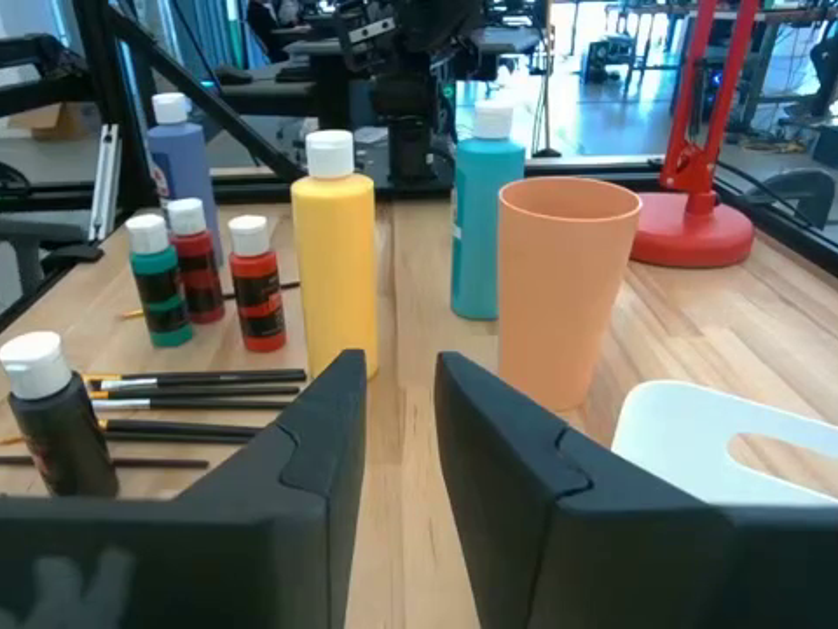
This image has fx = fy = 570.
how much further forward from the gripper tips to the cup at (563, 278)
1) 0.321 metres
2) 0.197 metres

2

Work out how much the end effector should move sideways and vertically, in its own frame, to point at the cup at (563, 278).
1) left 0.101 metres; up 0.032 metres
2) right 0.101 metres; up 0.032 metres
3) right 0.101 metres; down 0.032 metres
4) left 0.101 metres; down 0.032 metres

3

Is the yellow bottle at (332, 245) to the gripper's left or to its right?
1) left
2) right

1

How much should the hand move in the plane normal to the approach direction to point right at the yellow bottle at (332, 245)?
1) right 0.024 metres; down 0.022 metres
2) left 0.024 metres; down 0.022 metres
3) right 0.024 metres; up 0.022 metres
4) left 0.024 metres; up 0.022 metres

2

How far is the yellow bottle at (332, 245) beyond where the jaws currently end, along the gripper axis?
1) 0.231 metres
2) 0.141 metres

1

